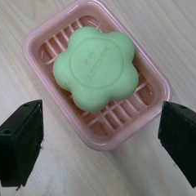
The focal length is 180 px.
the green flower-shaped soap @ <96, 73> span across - 63 millimetres
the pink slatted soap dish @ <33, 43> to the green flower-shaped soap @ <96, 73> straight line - 68 millimetres
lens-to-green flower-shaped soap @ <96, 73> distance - 126 millimetres
